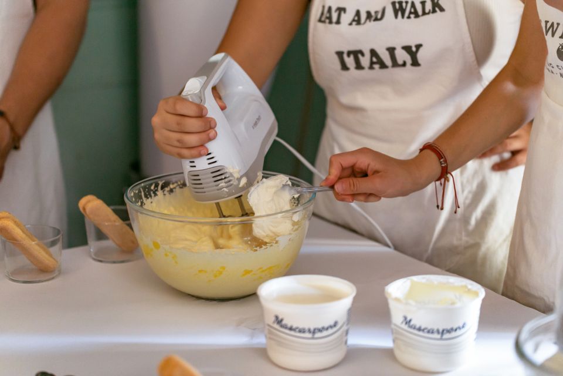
Operator: What's the depth of the ladyfinger biscuit at pixel (108,222) in this frame? (in m)
Robot: 1.32 metres.
Operator: What's the depth of the beaded bracelet at pixel (442,175) in this frame? (in m)
Robot: 1.28 metres.
Operator: What's the depth of the spot at (353,114) in this frame? (in m)
Robot: 1.52 metres.
